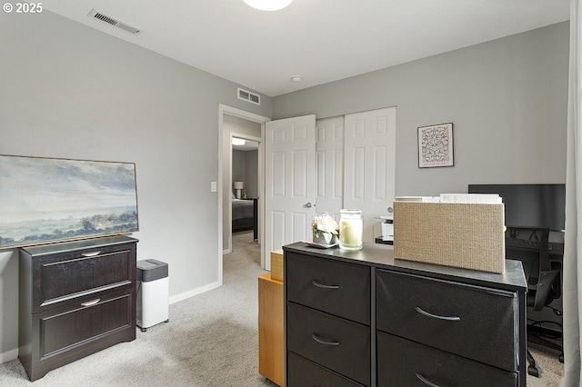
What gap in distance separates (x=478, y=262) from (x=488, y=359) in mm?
313

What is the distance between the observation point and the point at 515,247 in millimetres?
2193

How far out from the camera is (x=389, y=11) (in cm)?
228

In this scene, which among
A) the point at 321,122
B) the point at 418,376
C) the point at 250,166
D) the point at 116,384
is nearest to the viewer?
the point at 418,376

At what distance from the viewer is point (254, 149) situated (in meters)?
9.57

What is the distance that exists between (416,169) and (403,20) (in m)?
1.45

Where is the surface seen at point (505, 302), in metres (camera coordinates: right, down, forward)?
(0.68, 0.35, 0.94)

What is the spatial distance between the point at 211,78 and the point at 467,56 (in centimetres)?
273

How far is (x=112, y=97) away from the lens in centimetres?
263

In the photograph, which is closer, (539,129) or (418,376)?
(418,376)

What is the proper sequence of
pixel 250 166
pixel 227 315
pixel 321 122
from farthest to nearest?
pixel 250 166
pixel 321 122
pixel 227 315

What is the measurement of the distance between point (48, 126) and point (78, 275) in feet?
3.82

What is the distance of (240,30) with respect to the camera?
254 cm

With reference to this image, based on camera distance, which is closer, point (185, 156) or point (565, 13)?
point (565, 13)

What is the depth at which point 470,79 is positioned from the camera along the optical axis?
2854mm

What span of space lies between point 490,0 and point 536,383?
2.62 metres

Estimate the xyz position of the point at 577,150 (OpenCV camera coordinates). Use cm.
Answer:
(145, -22, 149)

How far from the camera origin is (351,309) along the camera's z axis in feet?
4.20

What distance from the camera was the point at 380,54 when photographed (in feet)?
9.96

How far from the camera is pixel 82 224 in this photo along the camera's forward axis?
2.36 m

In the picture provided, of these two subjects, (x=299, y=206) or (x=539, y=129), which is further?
(x=299, y=206)

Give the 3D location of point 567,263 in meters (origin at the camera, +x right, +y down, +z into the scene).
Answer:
(1.50, 0.38, 1.60)

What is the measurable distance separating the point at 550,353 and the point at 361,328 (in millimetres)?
2003
